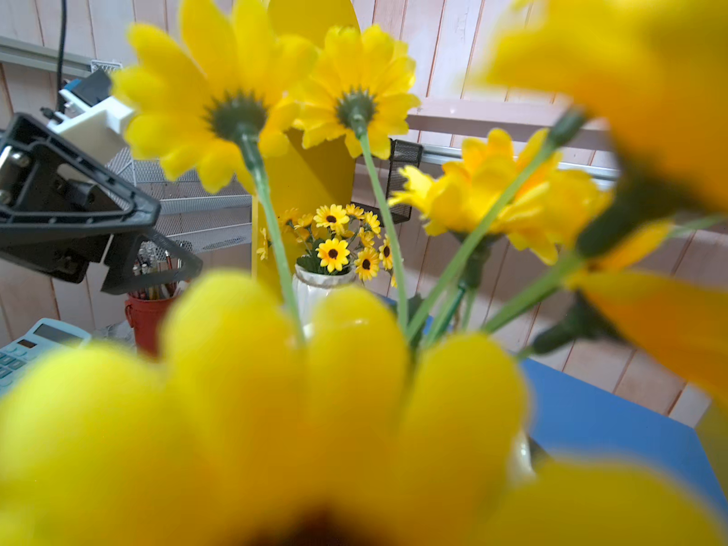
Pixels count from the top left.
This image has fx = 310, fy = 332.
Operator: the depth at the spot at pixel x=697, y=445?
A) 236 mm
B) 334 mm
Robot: B) 334 mm
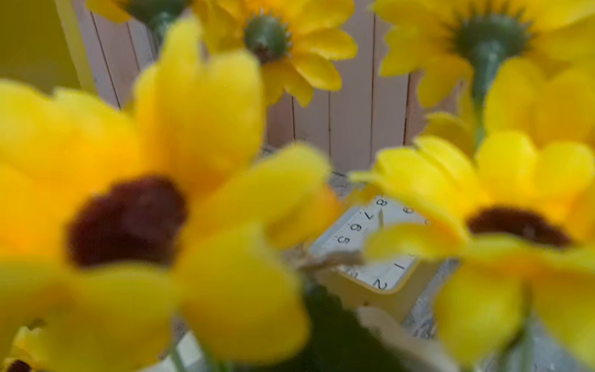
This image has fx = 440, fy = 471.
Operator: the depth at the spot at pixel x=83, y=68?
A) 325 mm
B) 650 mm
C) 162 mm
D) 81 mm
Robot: A) 325 mm
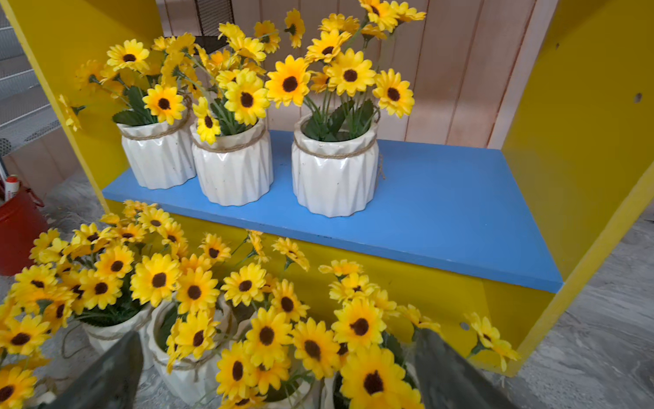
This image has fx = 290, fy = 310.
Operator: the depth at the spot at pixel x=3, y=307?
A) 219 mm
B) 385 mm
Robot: A) 219 mm
